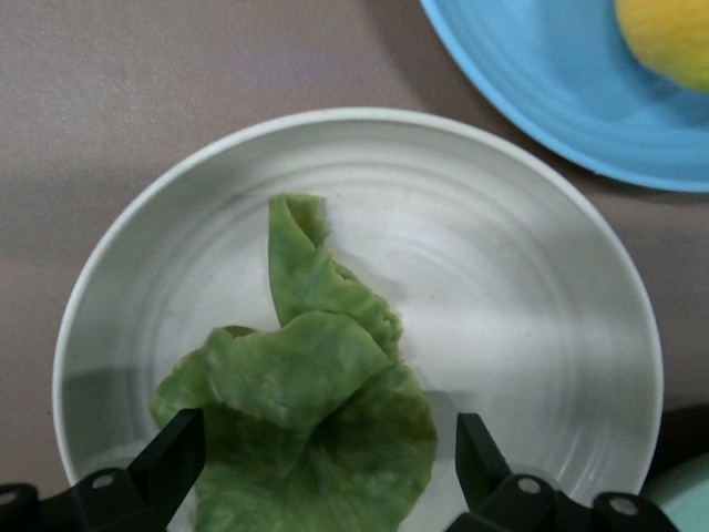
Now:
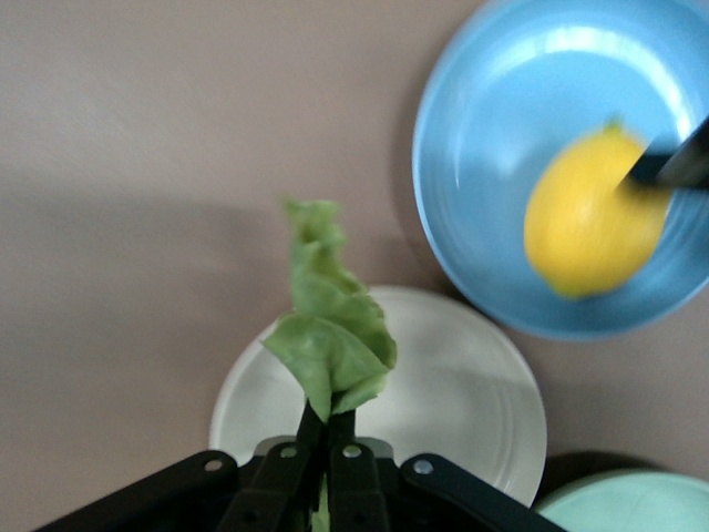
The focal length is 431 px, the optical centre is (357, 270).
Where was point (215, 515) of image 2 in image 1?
on the gripper
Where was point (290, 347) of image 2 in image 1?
moved
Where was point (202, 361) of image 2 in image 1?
[43, 286]
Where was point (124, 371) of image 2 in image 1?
out of view
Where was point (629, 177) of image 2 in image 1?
out of view
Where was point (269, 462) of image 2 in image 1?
on the gripper
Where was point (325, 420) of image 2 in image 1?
on the gripper
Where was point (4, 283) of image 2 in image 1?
out of view
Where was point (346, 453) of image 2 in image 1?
on the gripper
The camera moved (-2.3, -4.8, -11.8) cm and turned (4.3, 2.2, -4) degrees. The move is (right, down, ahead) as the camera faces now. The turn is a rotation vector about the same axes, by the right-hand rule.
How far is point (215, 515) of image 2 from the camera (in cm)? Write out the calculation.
In image 1: it moves with the camera, so can't triangulate
Depth by eye ≈ 10.8 cm
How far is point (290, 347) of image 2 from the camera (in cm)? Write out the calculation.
In image 1: it moved, so can't triangulate
Depth by eye ≈ 14.9 cm
